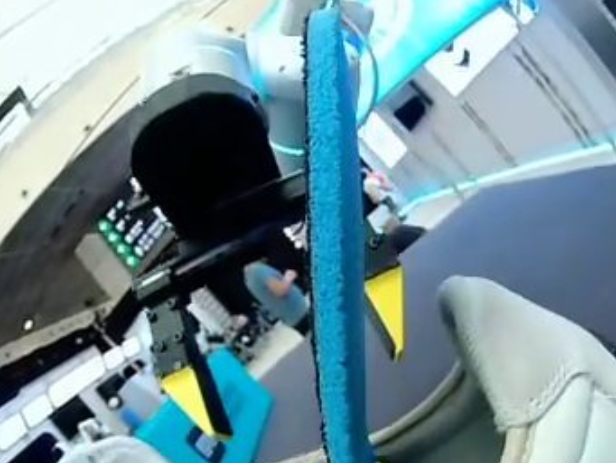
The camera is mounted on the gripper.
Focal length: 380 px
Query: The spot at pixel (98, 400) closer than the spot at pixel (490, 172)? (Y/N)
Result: N.
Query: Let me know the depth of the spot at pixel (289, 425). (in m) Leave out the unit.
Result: 0.47
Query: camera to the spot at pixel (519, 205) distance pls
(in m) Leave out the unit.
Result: 0.54
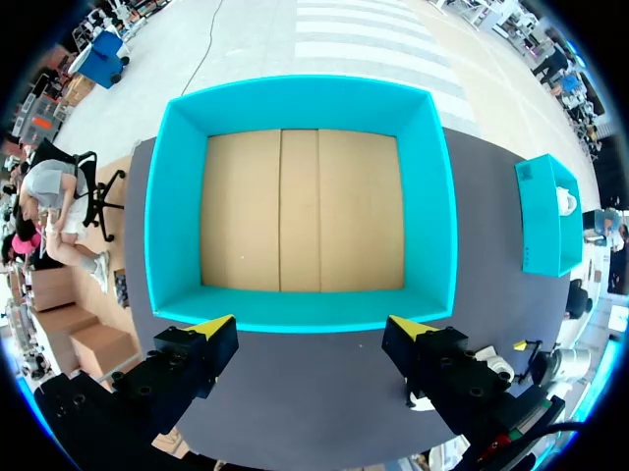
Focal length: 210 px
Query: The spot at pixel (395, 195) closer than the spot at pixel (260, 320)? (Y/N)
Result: N.
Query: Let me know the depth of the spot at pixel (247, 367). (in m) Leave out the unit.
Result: 0.34
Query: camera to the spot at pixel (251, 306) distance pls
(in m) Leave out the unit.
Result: 0.26
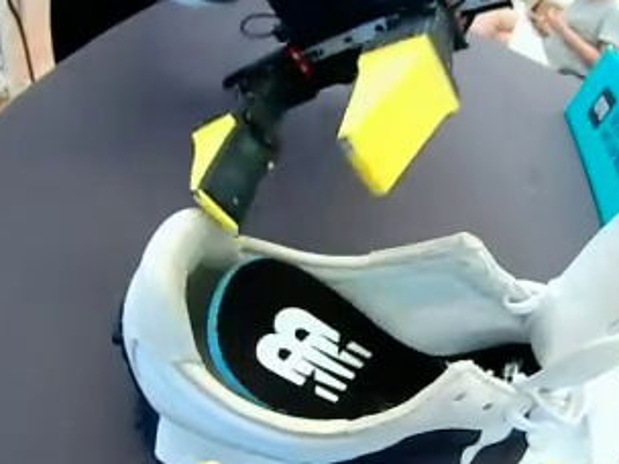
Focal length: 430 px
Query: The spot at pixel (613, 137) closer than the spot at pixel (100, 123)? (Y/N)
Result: N.
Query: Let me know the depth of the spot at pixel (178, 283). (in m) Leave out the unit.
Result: 0.13
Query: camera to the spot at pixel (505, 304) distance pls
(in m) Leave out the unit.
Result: 0.16
